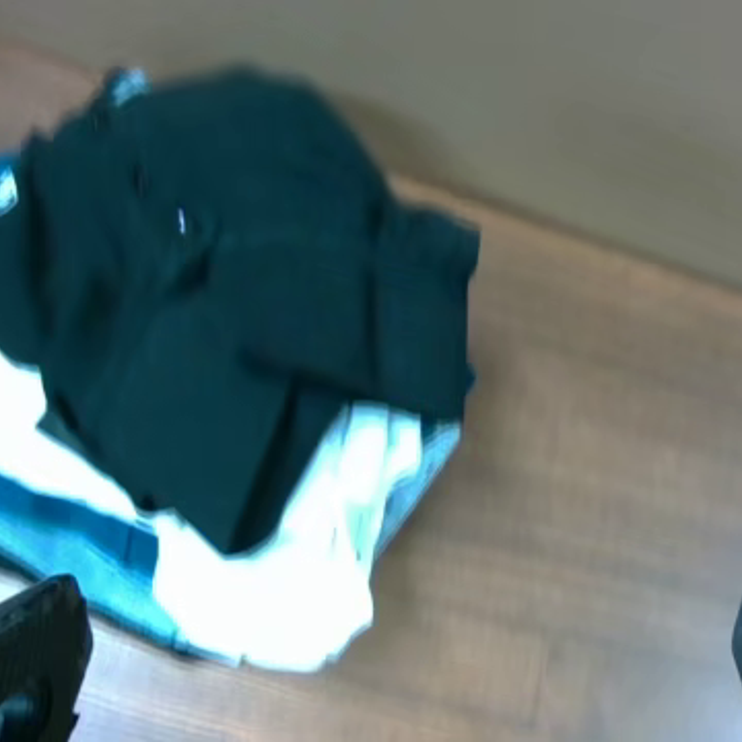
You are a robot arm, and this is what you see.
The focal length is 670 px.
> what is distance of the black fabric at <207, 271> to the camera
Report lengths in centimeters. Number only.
25.9
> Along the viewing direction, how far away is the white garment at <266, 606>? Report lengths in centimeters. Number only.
26.9
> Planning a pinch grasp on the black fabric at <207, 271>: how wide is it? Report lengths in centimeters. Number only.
17.0
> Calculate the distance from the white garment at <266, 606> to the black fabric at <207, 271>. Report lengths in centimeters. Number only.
13.6
